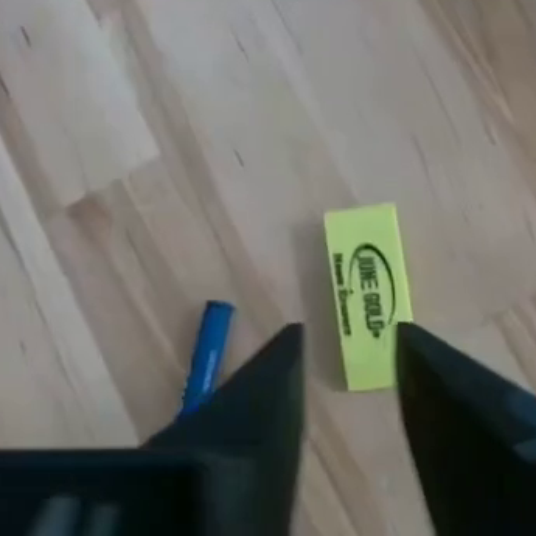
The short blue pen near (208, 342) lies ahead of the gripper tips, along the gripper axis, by 2.9 centimetres.
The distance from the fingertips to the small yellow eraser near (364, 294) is 2.9 centimetres.
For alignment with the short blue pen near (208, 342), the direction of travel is left.
